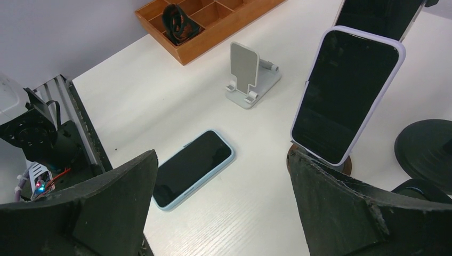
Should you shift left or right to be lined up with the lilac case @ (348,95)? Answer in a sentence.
With the gripper as reference, the lilac case @ (348,95) sits to the right.
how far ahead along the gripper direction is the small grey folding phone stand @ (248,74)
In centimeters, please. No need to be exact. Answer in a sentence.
The approach-axis offset between the TCP and the small grey folding phone stand @ (248,74) is 25 cm.
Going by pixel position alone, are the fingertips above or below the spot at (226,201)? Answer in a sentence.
The fingertips appear above the spot at (226,201) in the camera image.
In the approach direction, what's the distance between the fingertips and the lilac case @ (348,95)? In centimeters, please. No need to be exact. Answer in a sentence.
The approach depth from the fingertips to the lilac case @ (348,95) is about 9 cm.
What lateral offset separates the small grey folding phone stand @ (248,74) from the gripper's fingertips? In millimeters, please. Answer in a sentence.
The side-to-side move that centers the gripper on the small grey folding phone stand @ (248,74) is 44 mm to the right.
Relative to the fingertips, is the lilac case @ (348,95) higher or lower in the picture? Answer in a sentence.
The lilac case @ (348,95) is higher in the picture.
